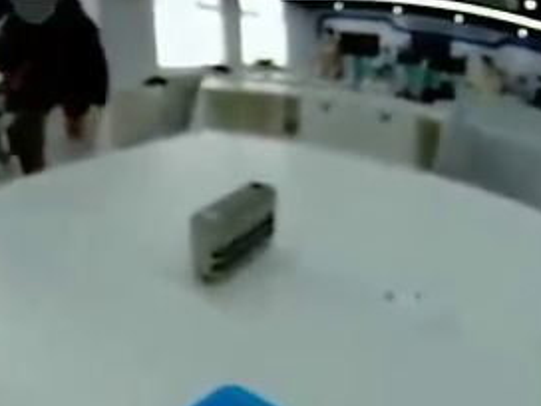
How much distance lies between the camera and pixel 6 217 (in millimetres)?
514

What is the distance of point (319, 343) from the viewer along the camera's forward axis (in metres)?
0.32

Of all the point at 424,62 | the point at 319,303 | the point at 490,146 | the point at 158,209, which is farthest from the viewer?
the point at 424,62

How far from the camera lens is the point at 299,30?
20.040 ft

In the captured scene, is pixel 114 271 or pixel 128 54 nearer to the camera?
pixel 114 271

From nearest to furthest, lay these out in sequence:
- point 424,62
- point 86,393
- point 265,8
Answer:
point 86,393
point 424,62
point 265,8

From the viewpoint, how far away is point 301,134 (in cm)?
279.4

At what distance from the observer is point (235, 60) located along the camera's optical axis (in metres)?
6.03

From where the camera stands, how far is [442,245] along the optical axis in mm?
520

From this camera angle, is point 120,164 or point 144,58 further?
point 144,58

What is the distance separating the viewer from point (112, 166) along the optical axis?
0.77 m

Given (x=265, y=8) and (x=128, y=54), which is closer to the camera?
(x=128, y=54)

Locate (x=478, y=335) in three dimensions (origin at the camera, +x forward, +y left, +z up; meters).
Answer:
(0.343, -0.200, -0.107)

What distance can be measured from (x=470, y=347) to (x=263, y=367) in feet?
0.62

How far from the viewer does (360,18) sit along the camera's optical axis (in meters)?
5.63

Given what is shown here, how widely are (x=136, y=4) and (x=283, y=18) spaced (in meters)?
2.91

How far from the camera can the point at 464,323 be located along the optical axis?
0.36m

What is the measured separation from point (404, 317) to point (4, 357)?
0.34 m

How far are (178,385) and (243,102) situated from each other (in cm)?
352.2

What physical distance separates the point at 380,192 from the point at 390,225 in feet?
0.49

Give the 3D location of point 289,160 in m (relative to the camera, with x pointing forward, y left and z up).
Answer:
(0.868, -0.041, 0.088)

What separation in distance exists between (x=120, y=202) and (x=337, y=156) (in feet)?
1.70

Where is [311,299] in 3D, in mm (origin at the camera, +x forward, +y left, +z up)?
(375, -39, -85)
